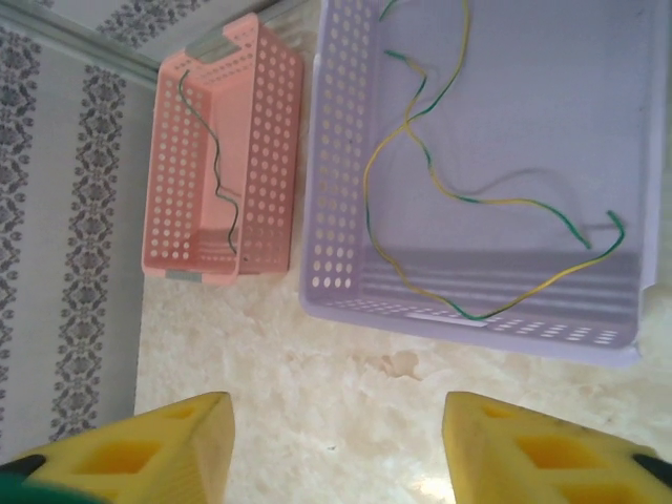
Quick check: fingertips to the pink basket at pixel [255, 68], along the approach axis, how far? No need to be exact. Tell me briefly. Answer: 414 mm or so.
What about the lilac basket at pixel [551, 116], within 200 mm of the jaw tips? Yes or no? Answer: No.
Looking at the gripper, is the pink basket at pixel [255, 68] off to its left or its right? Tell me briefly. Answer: Left!
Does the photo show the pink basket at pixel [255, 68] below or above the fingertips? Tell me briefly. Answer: In the photo, the pink basket at pixel [255, 68] is above the fingertips.
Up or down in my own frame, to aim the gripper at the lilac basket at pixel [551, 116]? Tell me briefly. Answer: The gripper should go up.
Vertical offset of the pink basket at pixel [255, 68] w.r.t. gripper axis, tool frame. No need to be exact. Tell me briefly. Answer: Roughly 62 mm up.
